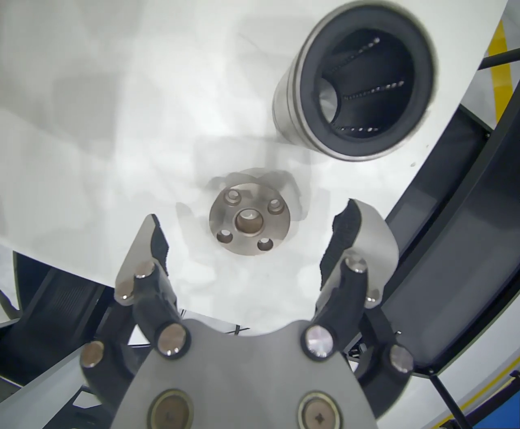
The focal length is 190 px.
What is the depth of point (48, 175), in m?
0.148
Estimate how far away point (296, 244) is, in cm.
16.7
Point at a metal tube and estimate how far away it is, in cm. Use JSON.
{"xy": [357, 80], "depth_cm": 9.2}
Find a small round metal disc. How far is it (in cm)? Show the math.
Location: (250, 222)
Opposite edges: (240, 183), (258, 255)
Size in the image = √((258 - 240)² + (255 - 183)²) = 74 px
Actual size ≈ 5.1 cm
Distance from the camera = focal length × actual size / size in the image = 190 × 5.1 / 74 = 13.1 cm
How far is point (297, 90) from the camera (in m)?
0.063
